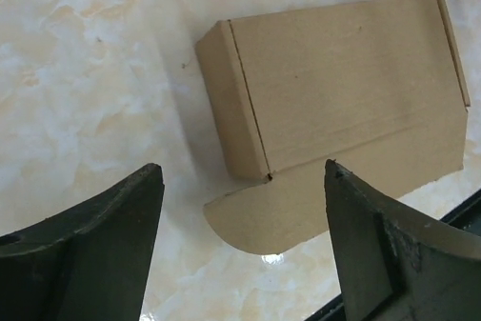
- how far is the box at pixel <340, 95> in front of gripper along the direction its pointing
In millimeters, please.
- roughly 81mm
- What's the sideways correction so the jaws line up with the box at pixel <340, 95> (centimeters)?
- right: 6.1cm
